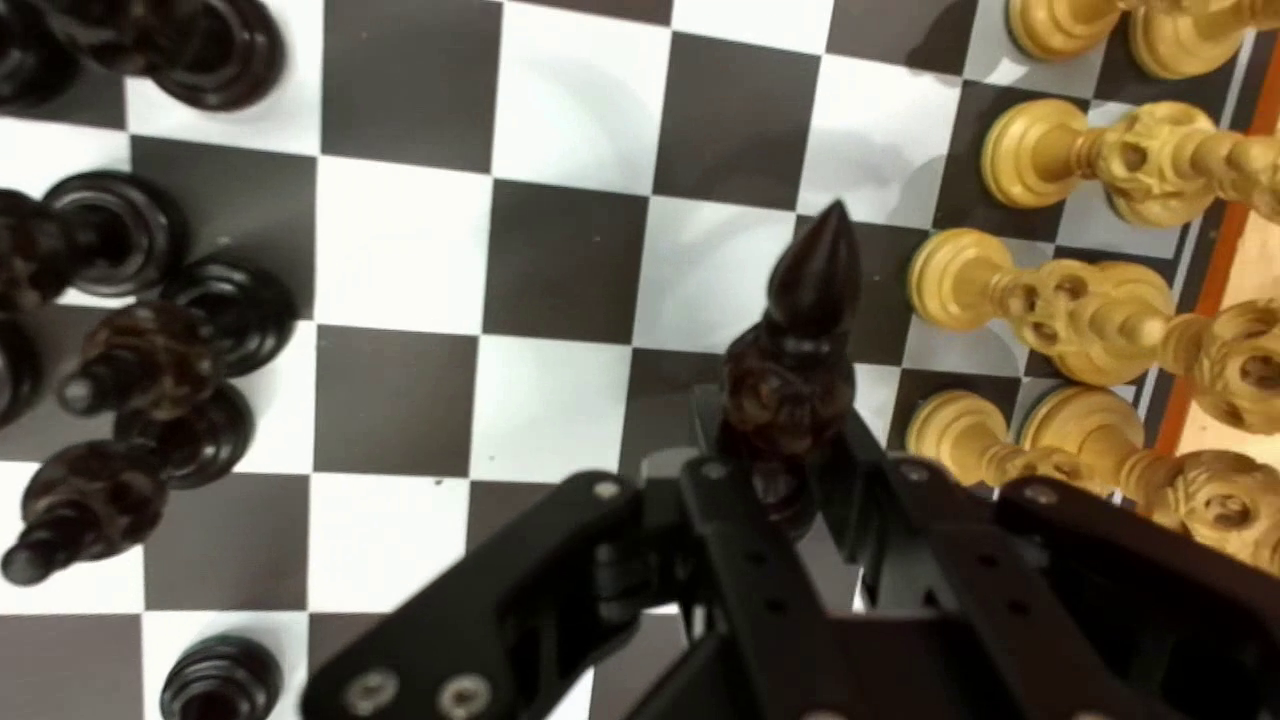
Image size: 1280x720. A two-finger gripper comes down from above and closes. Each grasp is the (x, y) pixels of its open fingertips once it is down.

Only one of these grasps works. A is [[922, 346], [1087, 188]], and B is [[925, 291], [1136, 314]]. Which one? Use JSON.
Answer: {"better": "B", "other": "slips"}

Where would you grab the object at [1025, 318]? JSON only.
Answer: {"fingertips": [[1016, 391], [1066, 208]]}

